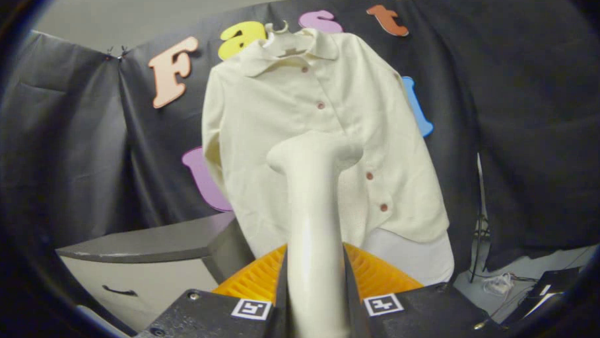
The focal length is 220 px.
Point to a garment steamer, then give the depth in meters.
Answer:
(313,210), 0.133 meters

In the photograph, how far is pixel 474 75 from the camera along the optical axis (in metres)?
0.714

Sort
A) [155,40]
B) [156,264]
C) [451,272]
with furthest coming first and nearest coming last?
1. [155,40]
2. [451,272]
3. [156,264]

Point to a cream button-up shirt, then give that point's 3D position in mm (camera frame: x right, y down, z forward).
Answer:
(313, 125), at (24, -92, 392)

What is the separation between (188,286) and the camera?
0.227 metres

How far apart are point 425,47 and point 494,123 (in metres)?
0.555

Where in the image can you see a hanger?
(280, 29)

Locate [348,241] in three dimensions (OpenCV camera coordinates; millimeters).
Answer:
(86, 153, 367)

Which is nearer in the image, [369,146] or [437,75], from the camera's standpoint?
[369,146]

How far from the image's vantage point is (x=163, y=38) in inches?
28.84

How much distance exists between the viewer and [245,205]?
0.369 meters

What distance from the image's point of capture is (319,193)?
14.1 centimetres

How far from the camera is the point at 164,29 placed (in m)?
1.398

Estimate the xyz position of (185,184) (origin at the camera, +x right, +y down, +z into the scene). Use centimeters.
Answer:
(-44.8, 7.5, 76.6)

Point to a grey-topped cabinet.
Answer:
(154, 243)

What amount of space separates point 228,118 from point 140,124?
0.634m

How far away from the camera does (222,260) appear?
25.6cm

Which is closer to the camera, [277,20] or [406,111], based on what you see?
[406,111]

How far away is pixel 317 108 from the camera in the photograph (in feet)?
1.306

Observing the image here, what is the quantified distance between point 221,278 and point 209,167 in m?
0.237

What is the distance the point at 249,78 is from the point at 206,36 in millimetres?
673
